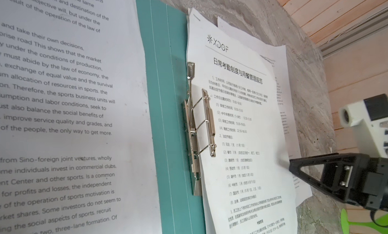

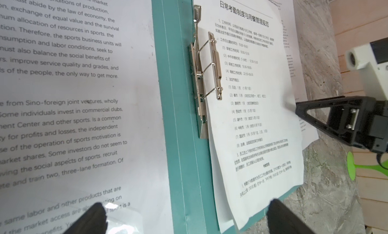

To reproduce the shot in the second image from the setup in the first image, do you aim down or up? Down
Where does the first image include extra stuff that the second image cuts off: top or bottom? Top
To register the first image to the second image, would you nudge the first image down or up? Up
